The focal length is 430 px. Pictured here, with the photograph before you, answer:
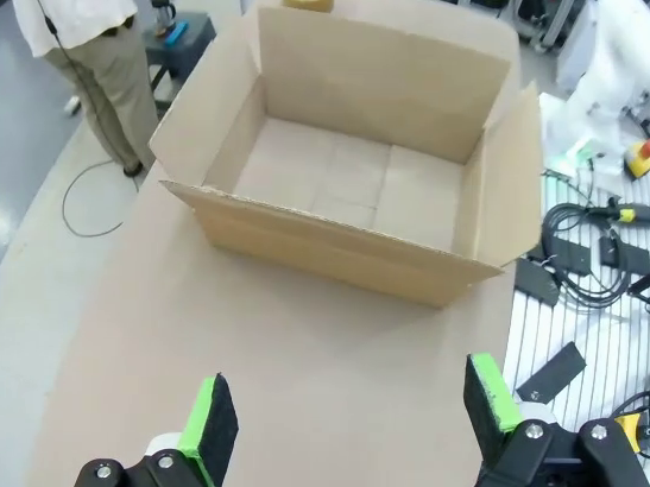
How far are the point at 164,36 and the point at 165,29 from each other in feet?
0.10

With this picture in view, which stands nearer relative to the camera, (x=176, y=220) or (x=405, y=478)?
(x=405, y=478)

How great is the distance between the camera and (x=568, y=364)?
683 mm

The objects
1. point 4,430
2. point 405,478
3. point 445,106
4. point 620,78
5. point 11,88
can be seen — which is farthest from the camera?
point 11,88

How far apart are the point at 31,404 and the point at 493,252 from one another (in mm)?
1627

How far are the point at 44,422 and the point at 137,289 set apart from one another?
0.811 ft

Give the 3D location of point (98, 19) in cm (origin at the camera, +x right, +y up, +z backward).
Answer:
(-56.5, 56.7, -87.2)

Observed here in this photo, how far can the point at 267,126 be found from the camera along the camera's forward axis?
27.56 inches

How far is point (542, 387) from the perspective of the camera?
0.67 metres

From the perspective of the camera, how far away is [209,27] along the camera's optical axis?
5.123ft

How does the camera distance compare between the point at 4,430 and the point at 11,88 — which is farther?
the point at 11,88

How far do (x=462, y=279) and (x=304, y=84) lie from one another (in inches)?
14.51

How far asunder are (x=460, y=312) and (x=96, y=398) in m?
0.52

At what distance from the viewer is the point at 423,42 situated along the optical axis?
0.50 metres

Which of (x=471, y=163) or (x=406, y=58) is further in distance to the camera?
(x=471, y=163)

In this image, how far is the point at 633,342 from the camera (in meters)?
0.72

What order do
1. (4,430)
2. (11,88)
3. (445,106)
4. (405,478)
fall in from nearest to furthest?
(405,478) → (445,106) → (4,430) → (11,88)

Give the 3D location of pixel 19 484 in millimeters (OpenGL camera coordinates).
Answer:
(-1135, -906, -1129)

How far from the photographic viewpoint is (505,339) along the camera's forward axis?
22.39 inches

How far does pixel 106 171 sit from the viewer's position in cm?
170.7

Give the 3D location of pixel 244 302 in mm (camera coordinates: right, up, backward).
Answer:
(-110, -80, -575)

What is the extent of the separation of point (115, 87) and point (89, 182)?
733 millimetres

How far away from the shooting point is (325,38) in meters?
0.53
